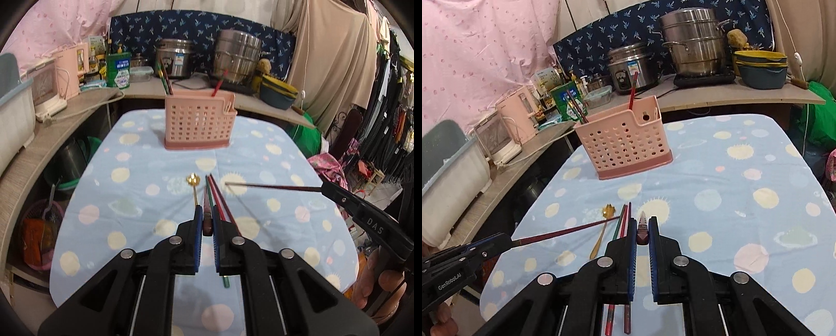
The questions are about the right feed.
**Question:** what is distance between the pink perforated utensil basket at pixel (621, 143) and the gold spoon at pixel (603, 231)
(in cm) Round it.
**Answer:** 19 cm

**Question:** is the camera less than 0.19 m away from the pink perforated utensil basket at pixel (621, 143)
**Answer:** No

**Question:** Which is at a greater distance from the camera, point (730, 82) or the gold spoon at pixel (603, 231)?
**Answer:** Point (730, 82)

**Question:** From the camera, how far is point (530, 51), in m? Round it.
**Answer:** 0.99 m

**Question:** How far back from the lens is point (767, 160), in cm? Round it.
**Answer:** 32 cm

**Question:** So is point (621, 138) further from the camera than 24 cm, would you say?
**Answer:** Yes

